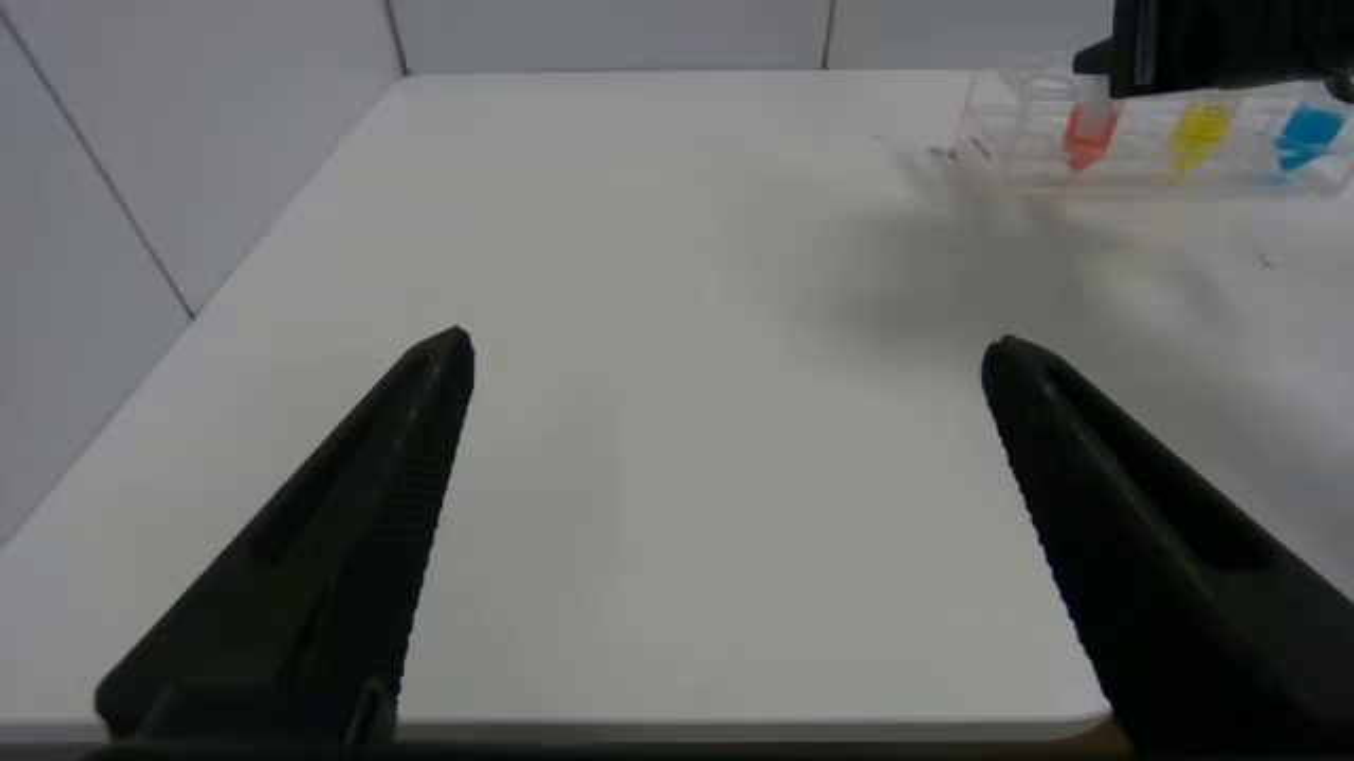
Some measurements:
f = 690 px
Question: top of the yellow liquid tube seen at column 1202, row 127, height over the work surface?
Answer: 4.6 centimeters

